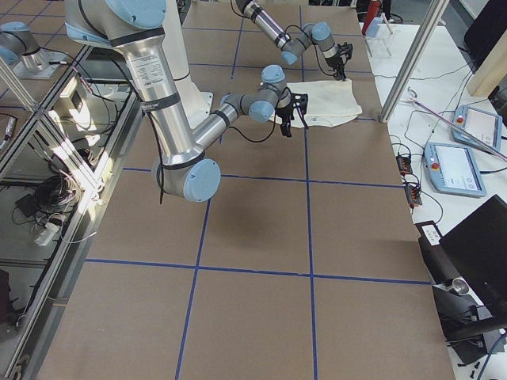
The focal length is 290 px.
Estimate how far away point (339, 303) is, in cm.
95.5
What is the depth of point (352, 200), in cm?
118.7
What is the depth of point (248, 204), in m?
1.172
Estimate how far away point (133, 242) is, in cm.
107.7
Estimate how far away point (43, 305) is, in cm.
166.4
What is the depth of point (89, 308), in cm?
94.4
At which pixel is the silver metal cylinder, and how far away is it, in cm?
(459, 285), 106.2 cm
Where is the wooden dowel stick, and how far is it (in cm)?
(383, 14), 194.3 cm
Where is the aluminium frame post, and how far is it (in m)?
(413, 54), 1.139 m
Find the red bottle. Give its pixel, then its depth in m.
(371, 13), 1.987 m
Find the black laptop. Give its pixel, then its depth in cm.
(477, 246), 86.7 cm
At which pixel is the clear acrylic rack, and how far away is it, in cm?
(379, 46), 198.1 cm
